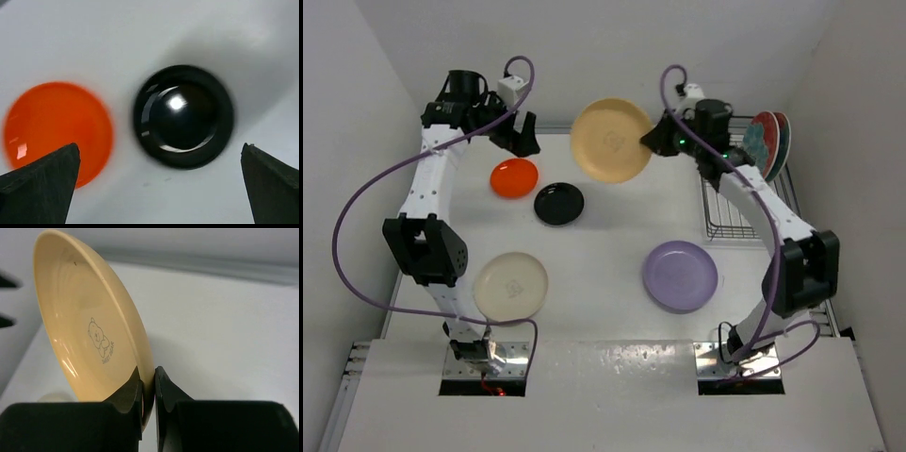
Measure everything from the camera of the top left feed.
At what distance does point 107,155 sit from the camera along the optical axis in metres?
0.399

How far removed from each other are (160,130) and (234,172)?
0.129 metres

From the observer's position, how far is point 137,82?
1.353 ft

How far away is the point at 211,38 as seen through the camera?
414mm

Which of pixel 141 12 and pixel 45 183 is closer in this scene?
pixel 45 183

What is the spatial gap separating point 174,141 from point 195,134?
0.105 feet

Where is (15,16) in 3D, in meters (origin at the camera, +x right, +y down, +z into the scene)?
(-0.190, -0.135, 0.413)

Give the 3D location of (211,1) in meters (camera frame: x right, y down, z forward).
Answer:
(0.094, -0.167, 0.416)

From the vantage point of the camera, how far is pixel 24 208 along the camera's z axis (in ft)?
0.321

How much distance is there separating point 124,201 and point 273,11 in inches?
14.31

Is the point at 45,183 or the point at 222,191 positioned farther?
the point at 222,191

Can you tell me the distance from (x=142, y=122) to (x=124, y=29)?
0.139 m

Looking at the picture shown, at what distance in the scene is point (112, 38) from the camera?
41.4 cm

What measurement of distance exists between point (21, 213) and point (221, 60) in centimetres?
36.9

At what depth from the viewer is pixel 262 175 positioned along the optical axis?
0.113m

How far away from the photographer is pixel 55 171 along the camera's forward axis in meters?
0.124

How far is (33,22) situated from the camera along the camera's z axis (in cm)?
41.3

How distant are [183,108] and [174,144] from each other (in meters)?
0.053

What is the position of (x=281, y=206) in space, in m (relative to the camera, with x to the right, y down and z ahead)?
(0.045, 0.032, 0.092)

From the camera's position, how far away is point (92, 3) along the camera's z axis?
41.5 cm

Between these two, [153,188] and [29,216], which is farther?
[153,188]
